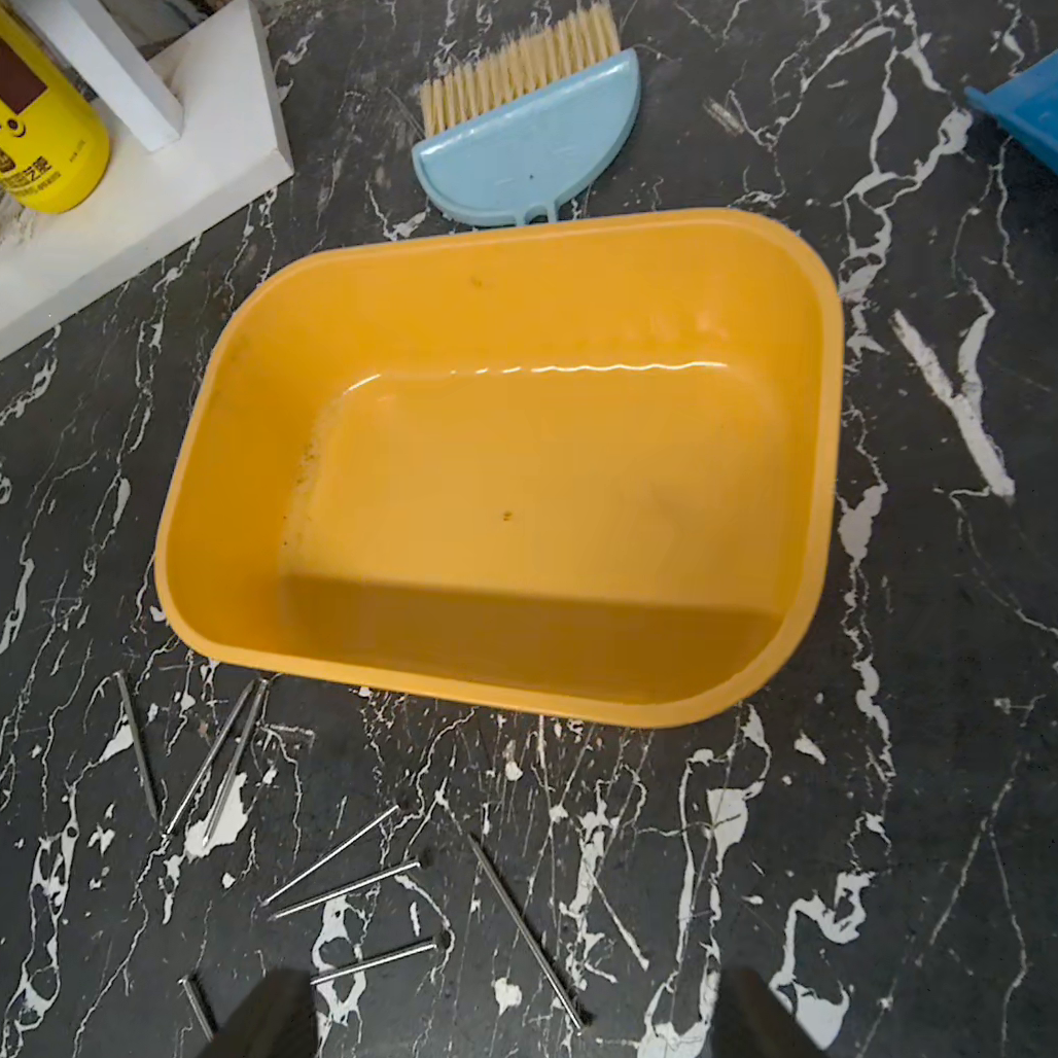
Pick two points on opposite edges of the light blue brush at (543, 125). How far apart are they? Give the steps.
Actual size ≈ 12.1 cm
Endpoints: (422, 185), (639, 79)
Size in the image = √((639 - 422)² + (185 - 79)²) = 242 px
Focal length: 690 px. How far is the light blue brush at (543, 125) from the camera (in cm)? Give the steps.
Depth = focal length · actual size / size in the image = 690 · 12.1 / 242 = 34.5 cm
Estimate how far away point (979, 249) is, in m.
0.27
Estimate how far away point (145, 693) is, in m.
0.35
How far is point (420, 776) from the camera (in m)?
0.29
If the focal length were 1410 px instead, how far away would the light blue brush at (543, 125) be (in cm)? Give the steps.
Depth = focal length · actual size / size in the image = 1410 · 12.1 / 242 = 70.5 cm
